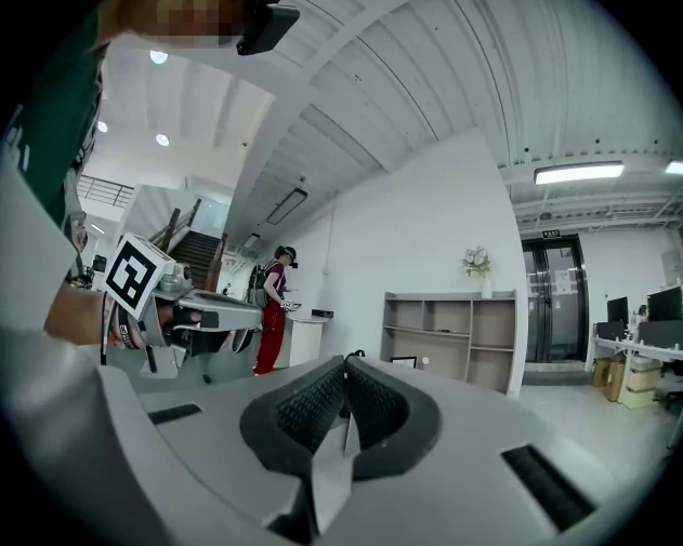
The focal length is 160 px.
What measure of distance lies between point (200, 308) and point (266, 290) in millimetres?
1504

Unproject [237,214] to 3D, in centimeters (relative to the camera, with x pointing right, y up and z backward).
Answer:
(-226.3, 127.8, -313.5)

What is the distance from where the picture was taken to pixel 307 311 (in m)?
2.382

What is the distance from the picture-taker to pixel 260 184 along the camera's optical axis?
2.424 m

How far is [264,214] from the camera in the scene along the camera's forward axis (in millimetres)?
3339

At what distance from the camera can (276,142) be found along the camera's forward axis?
1.580m

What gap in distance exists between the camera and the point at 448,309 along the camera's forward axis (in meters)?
1.049

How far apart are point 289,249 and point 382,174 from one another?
1503 mm

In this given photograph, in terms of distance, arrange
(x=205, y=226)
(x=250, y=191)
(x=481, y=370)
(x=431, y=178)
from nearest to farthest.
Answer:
(x=481, y=370) → (x=431, y=178) → (x=250, y=191) → (x=205, y=226)

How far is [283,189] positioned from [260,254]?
3.406 meters

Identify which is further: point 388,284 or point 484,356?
point 388,284

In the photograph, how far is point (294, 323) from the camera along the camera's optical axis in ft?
5.080

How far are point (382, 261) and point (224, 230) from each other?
13.708ft

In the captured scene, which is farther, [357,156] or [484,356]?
[357,156]

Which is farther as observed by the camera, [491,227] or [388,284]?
[388,284]

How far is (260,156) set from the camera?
5.629ft

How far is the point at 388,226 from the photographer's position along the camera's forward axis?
1650 millimetres

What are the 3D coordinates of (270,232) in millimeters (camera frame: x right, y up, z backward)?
(-1945, 1094, -4209)

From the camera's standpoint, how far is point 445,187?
49.07 inches

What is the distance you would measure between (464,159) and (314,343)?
2.362 meters

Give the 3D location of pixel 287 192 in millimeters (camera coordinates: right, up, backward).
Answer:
(-949, 1404, -2641)

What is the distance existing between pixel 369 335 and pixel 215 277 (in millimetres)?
2282

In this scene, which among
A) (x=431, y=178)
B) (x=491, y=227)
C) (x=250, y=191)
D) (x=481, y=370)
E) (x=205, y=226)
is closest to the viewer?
(x=481, y=370)
